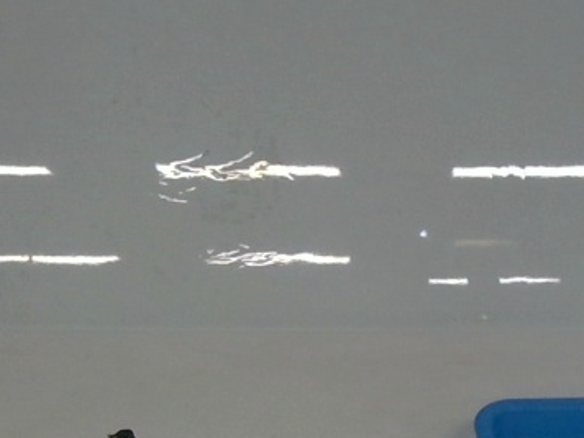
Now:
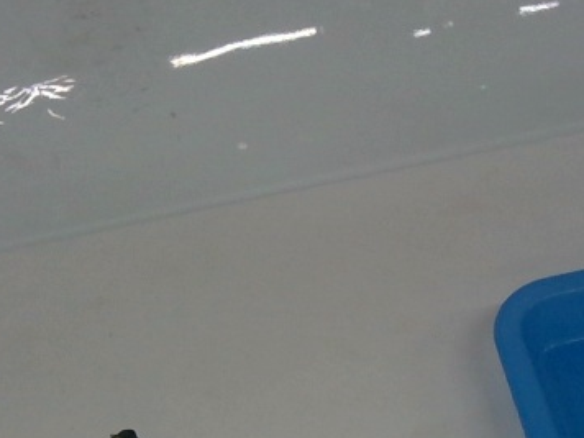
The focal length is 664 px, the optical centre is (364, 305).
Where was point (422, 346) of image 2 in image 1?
[424, 434]
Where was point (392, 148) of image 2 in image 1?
[417, 318]
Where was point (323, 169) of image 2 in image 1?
[366, 323]
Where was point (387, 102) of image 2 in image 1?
[419, 286]
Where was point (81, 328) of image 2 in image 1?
[180, 389]
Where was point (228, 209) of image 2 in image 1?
[295, 335]
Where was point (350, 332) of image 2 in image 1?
[375, 419]
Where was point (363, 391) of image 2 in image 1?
out of view
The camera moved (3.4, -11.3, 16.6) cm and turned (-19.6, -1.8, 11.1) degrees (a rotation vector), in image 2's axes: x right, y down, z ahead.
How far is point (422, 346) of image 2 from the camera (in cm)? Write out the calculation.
In image 1: (424, 434)
Lens distortion: small
Without the rotation = (424, 434) rotated by (19.6, 1.8, -11.1) degrees = (446, 190)
Parallax in y = 190 − 346 = -156 px
Pixels from centre = 190 − 305 = -115 px
Depth = (focal length × move down − pixels from centre × move ahead) ÷ parallax = (664 × (-11.3) − (-115) × 16.6) ÷ (-156) = (-7503.2 − (-1909)) ÷ (-156) = -5594.2 ÷ (-156) = 35.9 cm
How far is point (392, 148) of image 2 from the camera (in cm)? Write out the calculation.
In image 1: (417, 318)
Lens distortion: small
Without the rotation = (417, 318) rotated by (19.6, 1.8, -11.1) degrees = (420, 71)
Parallax in y = 71 − 148 = -77 px
Pixels from centre = 71 − 305 = -234 px
Depth = (focal length × move down − pixels from centre × move ahead) ÷ parallax = (664 × (-11.3) − (-234) × 16.6) ÷ (-77) = (-7503.2 − (-3884.4)) ÷ (-77) = -3618.8 ÷ (-77) = 47.0 cm
